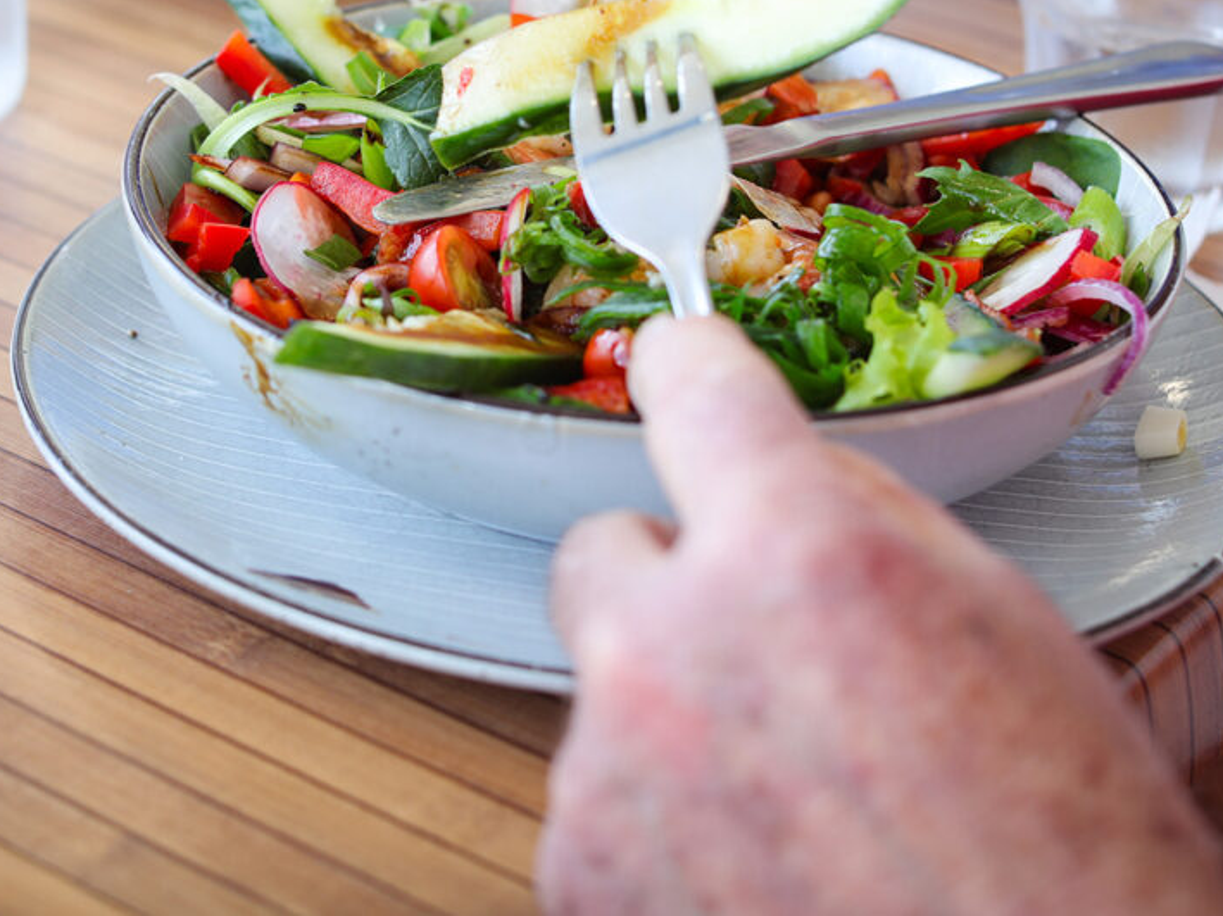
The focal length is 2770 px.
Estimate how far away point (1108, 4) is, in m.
0.74
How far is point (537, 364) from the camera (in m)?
0.52
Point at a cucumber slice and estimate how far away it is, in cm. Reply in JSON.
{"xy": [708, 11], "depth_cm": 60.5}
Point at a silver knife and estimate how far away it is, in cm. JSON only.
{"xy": [896, 116], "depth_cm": 58.4}
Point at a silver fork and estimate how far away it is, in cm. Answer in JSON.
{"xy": [656, 169], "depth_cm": 52.6}
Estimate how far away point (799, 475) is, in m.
0.43
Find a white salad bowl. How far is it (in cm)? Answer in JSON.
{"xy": [590, 449], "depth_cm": 48.9}
